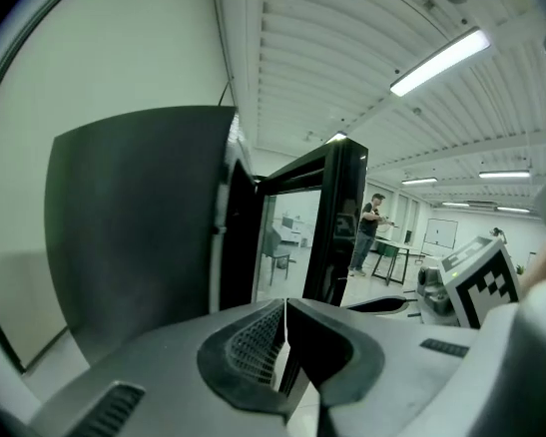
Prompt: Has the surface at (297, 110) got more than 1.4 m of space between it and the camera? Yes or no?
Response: Yes.

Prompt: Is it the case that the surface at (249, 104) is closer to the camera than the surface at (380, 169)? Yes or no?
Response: Yes.

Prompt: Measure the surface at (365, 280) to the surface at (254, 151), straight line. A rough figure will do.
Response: 4.3 m.

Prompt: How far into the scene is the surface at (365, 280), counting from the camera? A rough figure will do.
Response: 2.3 m.

